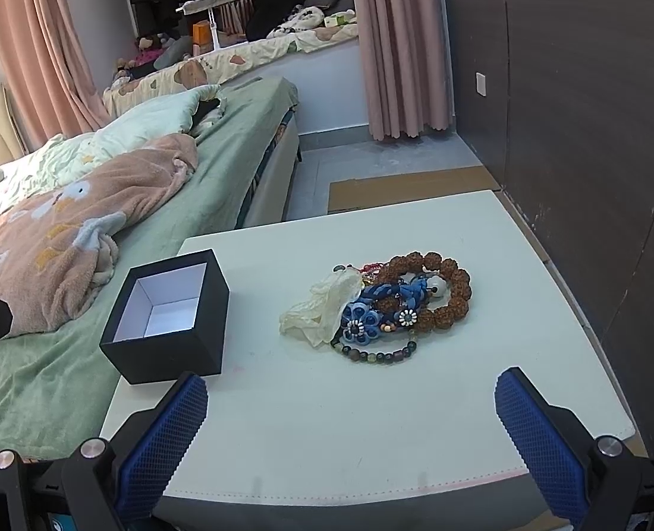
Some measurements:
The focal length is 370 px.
1. Now determine: pixel <185, 263> or pixel <555, 315>, which is farther from the camera?
pixel <185, 263>
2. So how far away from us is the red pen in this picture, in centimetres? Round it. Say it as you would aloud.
red pen not visible
3. 70 centimetres: is the open black box farther than that from the camera?
no
4. is there a pink blanket here
yes
5. Can the camera see the crumpled cream pouch right now?
yes
6. Between the white table at <351, 430> and pixel <352, 56>, how far is it, in centimetres? Round it. Say it as you would aloud.
one hundred seventy-nine centimetres
